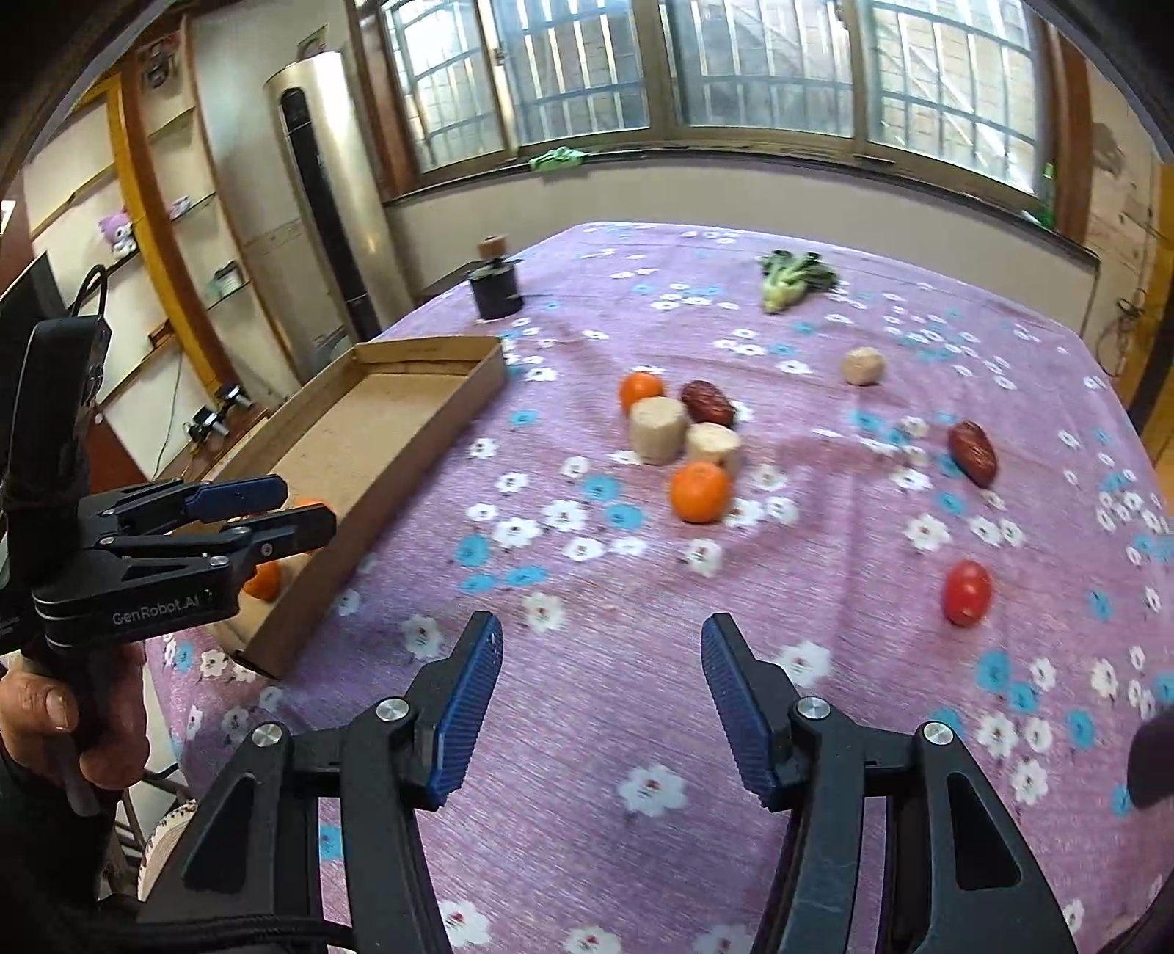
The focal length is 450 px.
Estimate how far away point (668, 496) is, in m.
0.255
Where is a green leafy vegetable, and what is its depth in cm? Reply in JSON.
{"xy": [792, 276], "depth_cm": 40.7}
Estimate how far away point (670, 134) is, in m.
1.088
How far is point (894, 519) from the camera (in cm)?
21.7
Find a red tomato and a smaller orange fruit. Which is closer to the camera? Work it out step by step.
Red tomato: at (968, 584), depth ≈ 15.9 cm
Smaller orange fruit: at (698, 488), depth ≈ 23.0 cm
Comparison: 15.9 < 23.0
Closer to the camera: red tomato
